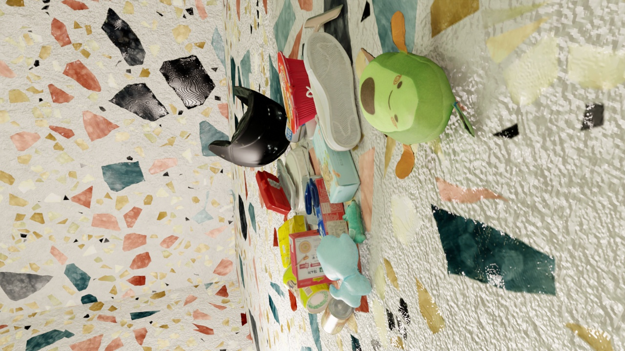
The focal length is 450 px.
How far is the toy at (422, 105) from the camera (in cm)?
62.0
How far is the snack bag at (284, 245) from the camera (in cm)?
137.2
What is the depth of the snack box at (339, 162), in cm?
96.5
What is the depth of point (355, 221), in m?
0.912
